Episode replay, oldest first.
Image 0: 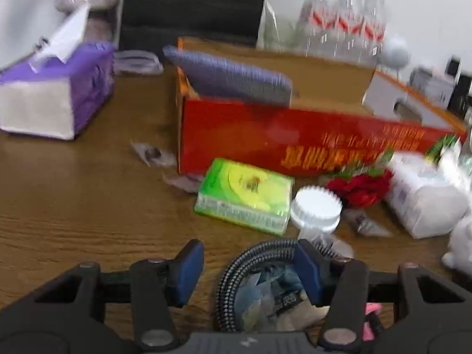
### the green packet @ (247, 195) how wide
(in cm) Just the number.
6.6

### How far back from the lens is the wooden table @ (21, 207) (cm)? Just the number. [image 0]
19.0

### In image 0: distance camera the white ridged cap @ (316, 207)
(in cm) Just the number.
22.9

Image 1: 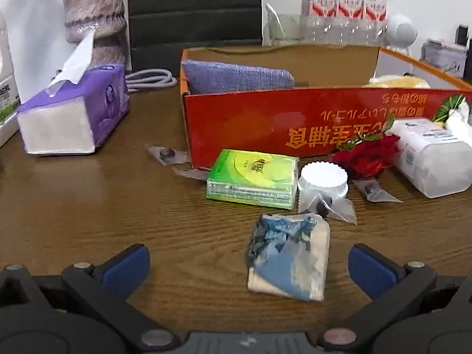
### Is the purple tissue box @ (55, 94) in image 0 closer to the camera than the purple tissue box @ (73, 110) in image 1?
yes

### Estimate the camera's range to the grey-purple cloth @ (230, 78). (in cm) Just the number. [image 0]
22.0

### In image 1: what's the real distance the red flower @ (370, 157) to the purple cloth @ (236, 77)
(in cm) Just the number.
12.7

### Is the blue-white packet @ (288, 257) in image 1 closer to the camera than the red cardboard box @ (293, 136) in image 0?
yes

